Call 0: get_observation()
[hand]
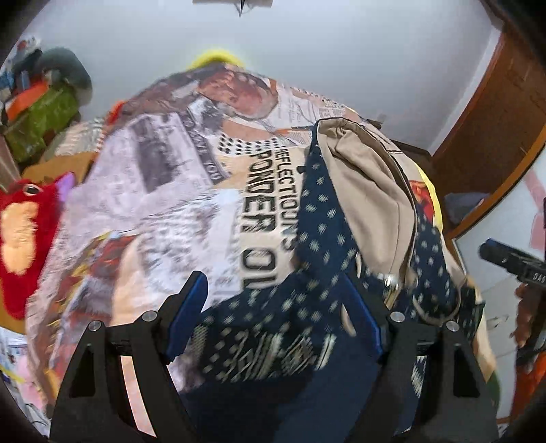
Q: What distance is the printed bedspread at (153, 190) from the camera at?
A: Approx. 30.4 centimeters
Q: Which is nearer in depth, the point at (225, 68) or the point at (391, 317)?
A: The point at (391, 317)
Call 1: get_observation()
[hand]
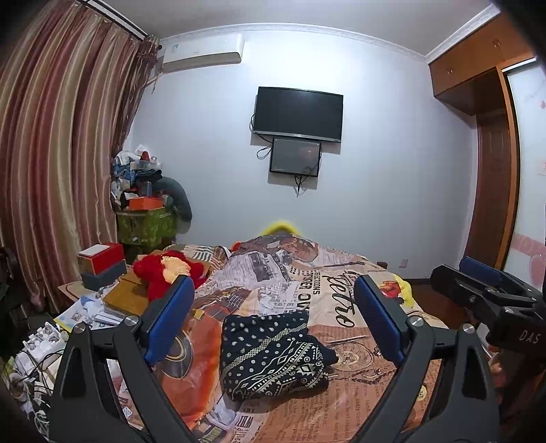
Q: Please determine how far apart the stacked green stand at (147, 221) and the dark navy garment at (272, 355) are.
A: Approx. 149.2 centimeters
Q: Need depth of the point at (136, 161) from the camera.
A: Approx. 154.2 centimeters
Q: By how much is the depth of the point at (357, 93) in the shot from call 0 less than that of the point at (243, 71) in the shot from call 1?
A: 36.9 centimeters
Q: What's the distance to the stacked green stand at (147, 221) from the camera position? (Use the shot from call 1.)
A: Approx. 143.6 centimeters
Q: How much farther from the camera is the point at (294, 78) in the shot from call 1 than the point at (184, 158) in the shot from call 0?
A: 122.3 centimeters
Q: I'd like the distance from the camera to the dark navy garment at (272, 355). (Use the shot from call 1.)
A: Approx. 34.9 centimeters
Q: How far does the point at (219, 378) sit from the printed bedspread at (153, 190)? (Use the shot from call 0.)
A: Approx. 29.4 centimeters
